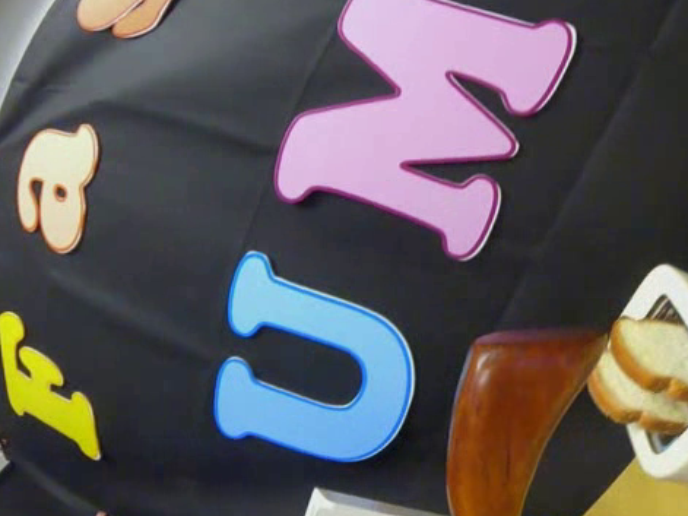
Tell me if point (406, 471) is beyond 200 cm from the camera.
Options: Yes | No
No
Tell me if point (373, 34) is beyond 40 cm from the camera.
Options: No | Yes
Yes
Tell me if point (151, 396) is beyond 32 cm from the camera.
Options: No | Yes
Yes
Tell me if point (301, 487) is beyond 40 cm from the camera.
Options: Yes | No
Yes
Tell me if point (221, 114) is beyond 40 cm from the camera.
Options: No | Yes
Yes
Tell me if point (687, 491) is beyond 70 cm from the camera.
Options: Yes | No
No
